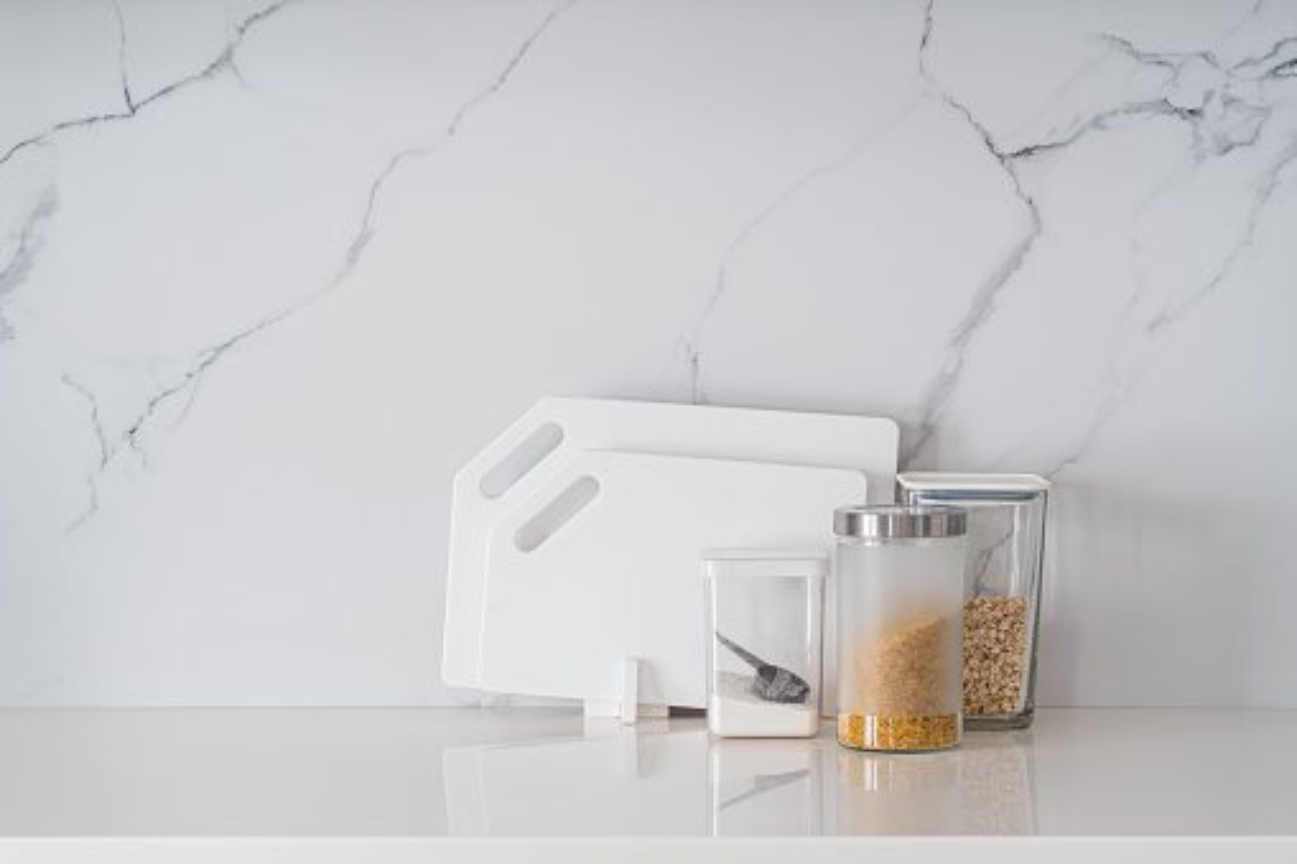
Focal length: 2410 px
Input: Distance, the clear acrylic canister at x=995, y=587 to the white cutting board at x=630, y=434? Measure in cm.
Output: I'd say 31 cm.
Input: What distance separates the clear acrylic canister at x=995, y=587 from the camera? Measure in cm.
Output: Roughly 189 cm.
Input: From where this photo was taken, how far away is the white cutting board at x=630, y=434? Measure in cm.
Output: I'd estimate 193 cm.
Input: I'd like the distance from the camera to point x=1137, y=528. Measure in cm.
Output: The camera is 197 cm from point x=1137, y=528.
Input: what is distance between point x=1137, y=528 and point x=852, y=271
Measure in cm.
Output: Best guess: 31 cm.
Input: What depth does the camera see point x=304, y=424 at? Measure in cm.
Output: 197 cm, roughly.
Input: Checking: how far is point x=765, y=215 from my camera right now? Measure in cm.
Output: 196 cm or so.
Input: Is point x=852, y=271 nearer than 100 cm to the camera or not? Reply YES or NO.
Output: NO
